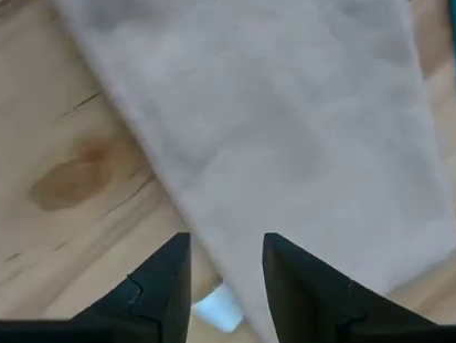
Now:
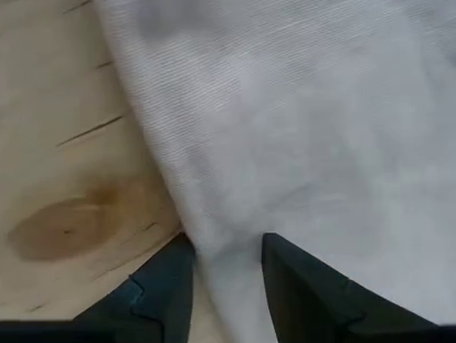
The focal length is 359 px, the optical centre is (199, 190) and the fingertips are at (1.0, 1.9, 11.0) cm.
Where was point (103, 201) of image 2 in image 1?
[95, 159]
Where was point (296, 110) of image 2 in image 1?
[224, 69]
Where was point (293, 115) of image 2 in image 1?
[225, 74]
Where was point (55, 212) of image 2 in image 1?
[60, 172]
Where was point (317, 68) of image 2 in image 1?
[235, 33]
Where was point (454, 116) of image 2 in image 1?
[358, 55]
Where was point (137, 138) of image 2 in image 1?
[108, 106]
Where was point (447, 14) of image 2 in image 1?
out of view
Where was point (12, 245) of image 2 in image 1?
[33, 199]
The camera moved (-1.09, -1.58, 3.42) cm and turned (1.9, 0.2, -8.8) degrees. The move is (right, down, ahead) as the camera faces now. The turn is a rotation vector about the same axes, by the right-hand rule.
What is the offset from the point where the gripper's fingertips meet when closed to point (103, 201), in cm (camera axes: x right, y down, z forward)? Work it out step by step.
Match in image 1: (95, 159)
Lens distortion: small
Corrected for the turn = (95, 159) rotated by (-1.9, -0.2, 8.8) degrees = (99, 155)
Disparity in y = 155 − 201 = -46 px
Pixels from centre = 155 − 190 = -35 px
Depth = (focal length × move down − pixels from centre × move ahead) ÷ disparity = (359 × (-1.58) − (-35) × 3.42) ÷ (-46) = (-567.22 − (-119.7)) ÷ (-46) = -447.52 ÷ (-46) = 9.7 cm
Right of the camera = (x − centre x) × depth ÷ focal length = (103 − 199) × 9.7 ÷ 359 = -2.6 cm
Down from the camera = (y − centre y) × depth ÷ focal length = (201 − 190) × 9.7 ÷ 359 = 0.3 cm
Offset = (right, down, depth) − fingertips = (-2.6, 0.3, 9.7) − (1.0, 1.9, 11.0) = (-3.6, -1.6, -1.3) cm
If I closed now, would that point be between the fingertips? no
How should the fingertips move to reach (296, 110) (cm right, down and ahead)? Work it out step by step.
Match in image 1: (224, 69)
Lens distortion: small
Corrected for the turn = (224, 69) rotated by (-1.9, -0.2, 8.8) degrees = (240, 87)
Disparity in x = 240 − 296 = -56 px
Pixels from centre = 240 − 199 = 41 px
Depth = (focal length × move right − pixels from centre × move ahead) ÷ disparity = (359 × (-1.09) − 41 × 3.42) ÷ (-56) = (-391.31 − 140.22) ÷ (-56) = -531.53 ÷ (-56) = 9.5 cm
Right of the camera = (x − centre x) × depth ÷ focal length = (296 − 199) × 9.5 ÷ 359 = 2.6 cm
Down from the camera = (y − centre y) × depth ÷ focal length = (110 − 190) × 9.5 ÷ 359 = -2.1 cm
Offset = (right, down, depth) − fingertips = (2.6, -2.1, 9.5) − (1.0, 1.9, 11.0) = (1.6, -4.0, -1.5) cm
If I closed now, would that point be between the fingertips? no
